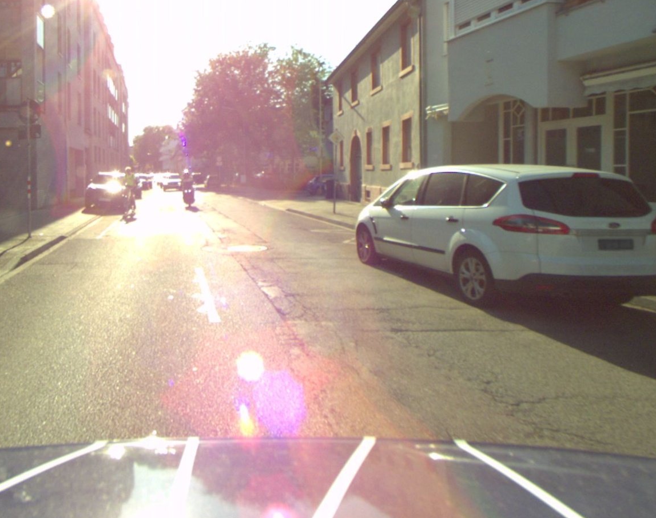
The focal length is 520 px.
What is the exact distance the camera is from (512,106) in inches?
548

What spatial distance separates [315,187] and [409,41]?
64.7ft

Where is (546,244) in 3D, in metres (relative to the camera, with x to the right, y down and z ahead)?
(2.04, -0.19, 5.87)

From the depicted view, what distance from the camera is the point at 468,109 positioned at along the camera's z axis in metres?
12.5

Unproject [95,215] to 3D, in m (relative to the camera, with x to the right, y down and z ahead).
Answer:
(-9.06, -1.57, 19.00)

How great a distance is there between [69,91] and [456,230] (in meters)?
25.3

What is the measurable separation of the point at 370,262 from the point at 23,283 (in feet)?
18.4

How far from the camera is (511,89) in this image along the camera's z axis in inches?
442

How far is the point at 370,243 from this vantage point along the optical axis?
898cm

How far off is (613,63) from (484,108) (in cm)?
569

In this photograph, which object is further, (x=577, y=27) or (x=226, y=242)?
(x=226, y=242)

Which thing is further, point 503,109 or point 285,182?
point 285,182

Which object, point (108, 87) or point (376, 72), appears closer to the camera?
point (376, 72)

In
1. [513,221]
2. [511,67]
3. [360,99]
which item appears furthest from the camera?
[360,99]

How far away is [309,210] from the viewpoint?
1971cm

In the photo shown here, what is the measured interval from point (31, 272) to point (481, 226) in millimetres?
7071

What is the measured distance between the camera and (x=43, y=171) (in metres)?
19.1

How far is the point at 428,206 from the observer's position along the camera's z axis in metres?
7.50

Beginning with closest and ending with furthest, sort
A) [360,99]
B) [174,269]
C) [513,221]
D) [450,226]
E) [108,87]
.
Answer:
[513,221] → [450,226] → [174,269] → [360,99] → [108,87]

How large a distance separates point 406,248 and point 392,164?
11.8 metres

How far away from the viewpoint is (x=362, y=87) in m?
22.8

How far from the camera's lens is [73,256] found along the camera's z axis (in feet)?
32.5

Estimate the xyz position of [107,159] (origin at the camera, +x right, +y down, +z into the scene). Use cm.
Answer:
(-1950, -859, 4279)
